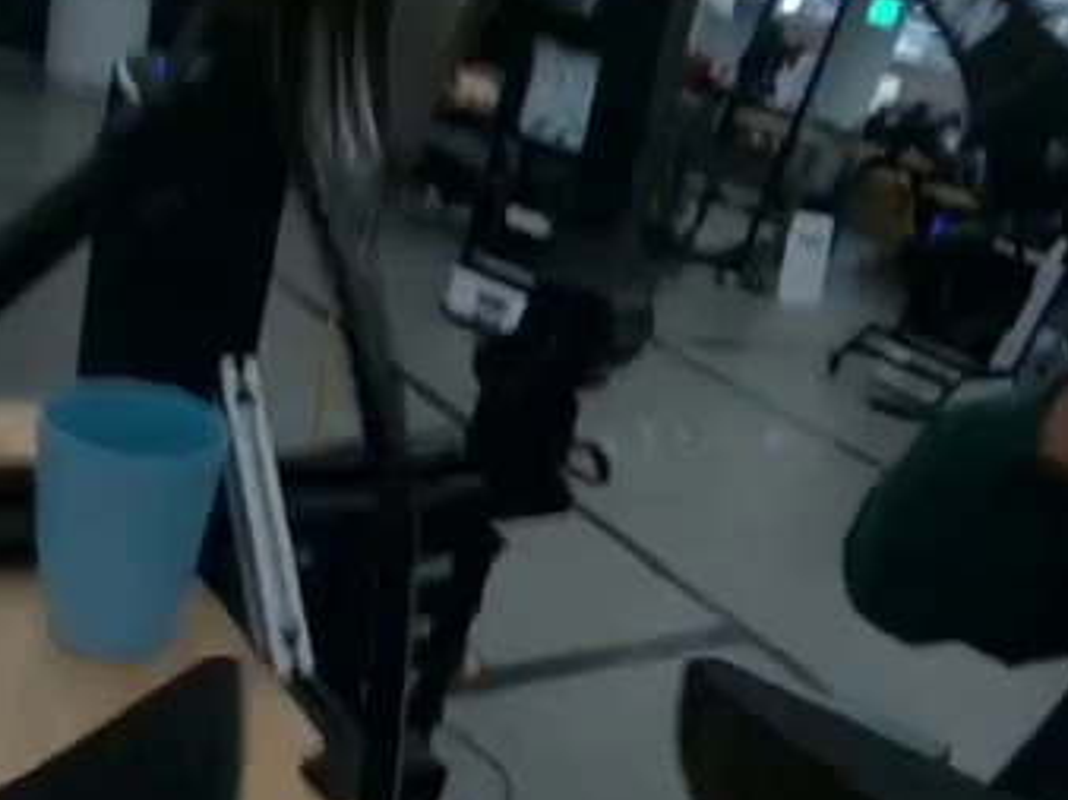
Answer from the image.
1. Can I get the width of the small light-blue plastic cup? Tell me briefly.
Best guess: 70 millimetres.
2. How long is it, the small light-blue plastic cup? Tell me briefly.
122 millimetres.
